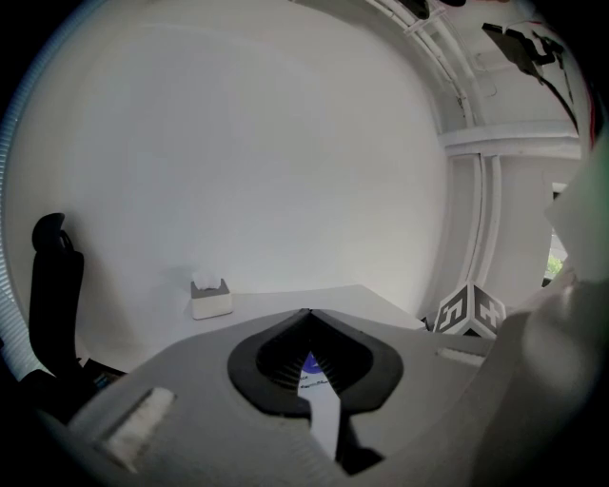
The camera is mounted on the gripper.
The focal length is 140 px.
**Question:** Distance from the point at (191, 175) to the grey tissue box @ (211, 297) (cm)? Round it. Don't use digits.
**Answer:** thirty-eight centimetres

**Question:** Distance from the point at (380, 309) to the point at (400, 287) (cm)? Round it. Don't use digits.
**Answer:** fifty-seven centimetres

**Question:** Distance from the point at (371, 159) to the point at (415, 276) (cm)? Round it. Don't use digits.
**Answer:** ninety-seven centimetres

